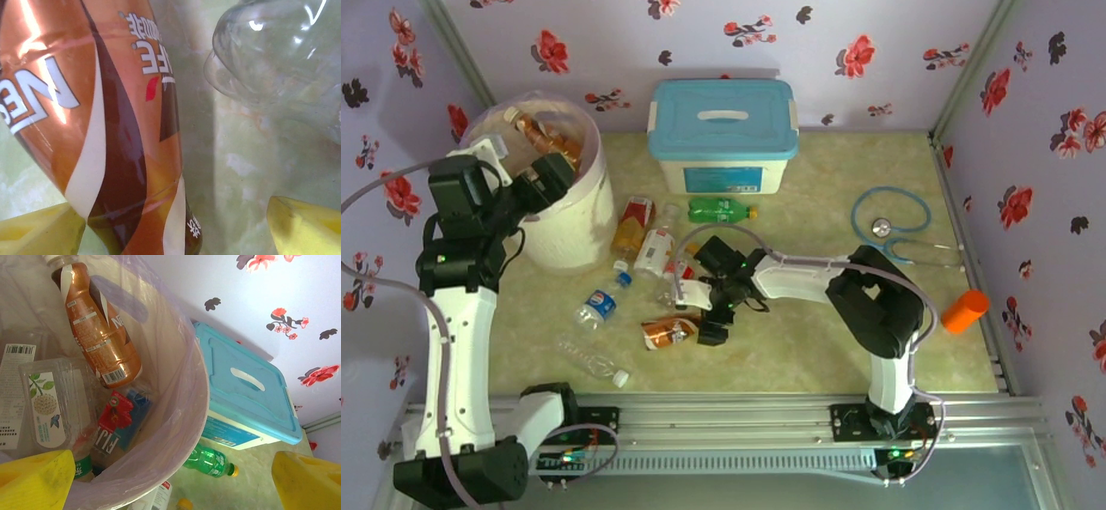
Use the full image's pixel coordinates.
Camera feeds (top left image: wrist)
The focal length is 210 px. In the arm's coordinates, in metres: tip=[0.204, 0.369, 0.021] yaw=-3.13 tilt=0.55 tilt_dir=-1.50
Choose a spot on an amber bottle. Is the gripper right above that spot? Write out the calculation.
Amber bottle: at (107, 133)
Where the gripper would land: (175, 208)
Gap right in the picture: about -0.016 m
Gap up in the picture: about 0.031 m
Picture right, in the arm's axes = (cos(yaw), sin(yaw)) = (cos(-3.13), sin(-3.13)) = (-1.000, -0.012)
Picture up, in the arm's axes = (-sin(yaw), cos(yaw)) = (0.012, -1.000)
Move = gap right * picture right + gap up * picture up = -0.016 * (-1.000, -0.012) + 0.031 * (0.012, -1.000) = (0.016, -0.031) m
Target = tip + move = (0.204, 0.369) + (0.016, -0.031) = (0.220, 0.338) m
Distance to move = sqrt(0.016^2 + (-0.031)^2) = 0.035 m
Lined up (within 0.02 m)? 0.035 >= 0.02, so no
